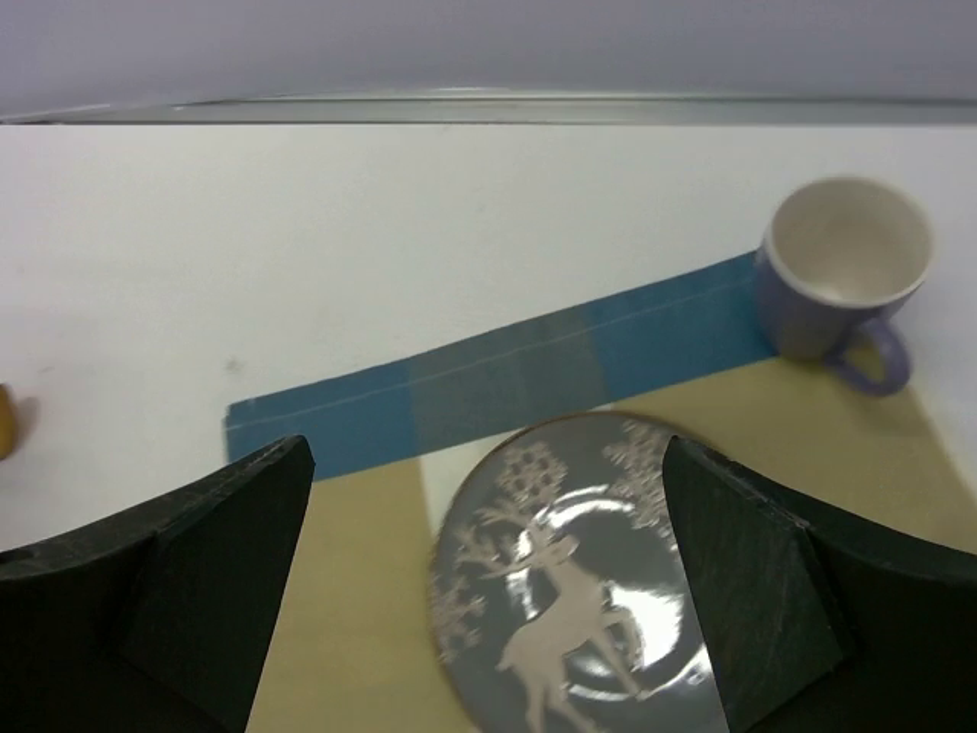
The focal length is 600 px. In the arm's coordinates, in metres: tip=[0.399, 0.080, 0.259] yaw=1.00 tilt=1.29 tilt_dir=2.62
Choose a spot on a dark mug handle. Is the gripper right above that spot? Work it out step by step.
Dark mug handle: at (877, 329)
Going straight down, the gripper lands at: (558, 561)
Offset right in the image ≈ 0.174 m
Offset up in the image ≈ 0.101 m
Image right, in the arm's axes = (cos(yaw), sin(yaw)) = (cos(1.00), sin(1.00)) = (0.540, 0.841)
Image up, in the arm's axes = (-sin(yaw), cos(yaw)) = (-0.841, 0.540)
Move = offset right * image right + offset up * image up = 0.174 * (0.540, 0.841) + 0.101 * (-0.841, 0.540) = (0.009, 0.201) m
Target = tip + move = (0.399, 0.080) + (0.009, 0.201) = (0.408, 0.281) m
Length of the move = sqrt(0.009^2 + 0.201^2) = 0.201 m
Lined up (within 0.02 m)? 0.201 >= 0.02, so no
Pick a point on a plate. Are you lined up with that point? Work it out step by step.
Plate: at (565, 626)
Going straight down, the gripper lands at: (558, 561)
Offset right in the image ≈ 0.003 m
Offset up in the image ≈ -0.037 m
Image right, in the arm's axes = (cos(yaw), sin(yaw)) = (cos(1.00), sin(1.00)) = (0.540, 0.841)
Image up, in the arm's axes = (-sin(yaw), cos(yaw)) = (-0.841, 0.540)
Move = offset right * image right + offset up * image up = 0.003 * (0.540, 0.841) + (-0.037) * (-0.841, 0.540) = (0.033, -0.017) m
Target = tip + move = (0.399, 0.080) + (0.033, -0.017) = (0.432, 0.063) m
Length of the move = sqrt(0.033^2 + (-0.017)^2) = 0.037 m
Lined up (within 0.02 m)? 0.037 >= 0.02, so no
